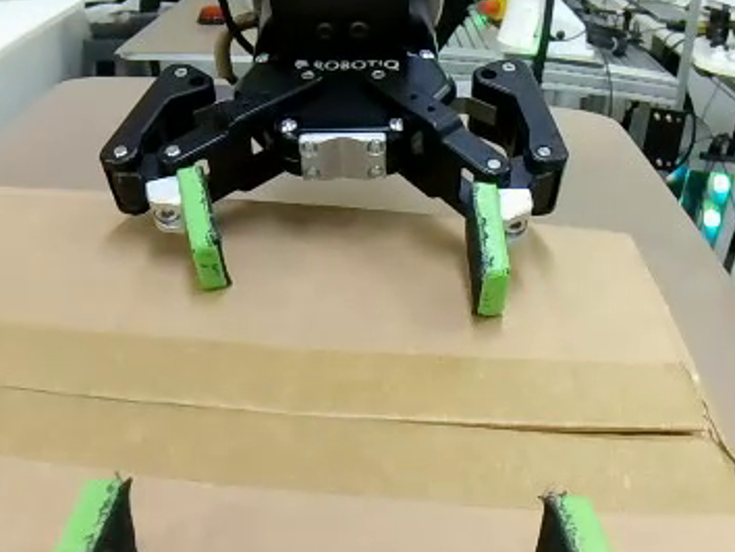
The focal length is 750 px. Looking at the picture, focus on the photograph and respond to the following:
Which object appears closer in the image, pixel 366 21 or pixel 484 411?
pixel 484 411

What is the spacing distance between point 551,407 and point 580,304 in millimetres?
59

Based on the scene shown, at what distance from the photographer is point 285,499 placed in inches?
6.32

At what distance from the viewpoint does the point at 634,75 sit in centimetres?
151.8

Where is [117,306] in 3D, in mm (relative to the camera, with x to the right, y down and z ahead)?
(-76, 9, 221)

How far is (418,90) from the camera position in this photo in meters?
0.259

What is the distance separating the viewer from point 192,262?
24.6 cm

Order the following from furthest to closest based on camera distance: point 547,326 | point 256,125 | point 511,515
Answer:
point 256,125 > point 547,326 > point 511,515

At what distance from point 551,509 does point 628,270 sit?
0.484 ft

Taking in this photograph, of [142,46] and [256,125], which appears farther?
[142,46]

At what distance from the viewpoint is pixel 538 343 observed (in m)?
0.218

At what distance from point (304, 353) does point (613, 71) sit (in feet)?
4.930

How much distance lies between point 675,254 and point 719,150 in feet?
5.240

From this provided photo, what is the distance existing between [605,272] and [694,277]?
27.0 centimetres

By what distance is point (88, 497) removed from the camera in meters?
0.120

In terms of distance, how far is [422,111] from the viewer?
0.251m

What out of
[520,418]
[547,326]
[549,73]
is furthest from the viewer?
[549,73]

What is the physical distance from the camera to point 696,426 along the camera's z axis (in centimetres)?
18.3

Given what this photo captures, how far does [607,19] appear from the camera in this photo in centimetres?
200.9

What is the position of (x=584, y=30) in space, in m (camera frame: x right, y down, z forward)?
(0.481, -0.540, 1.554)

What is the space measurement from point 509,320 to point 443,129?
0.067m

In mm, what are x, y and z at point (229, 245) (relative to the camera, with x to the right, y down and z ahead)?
(-48, -11, 257)
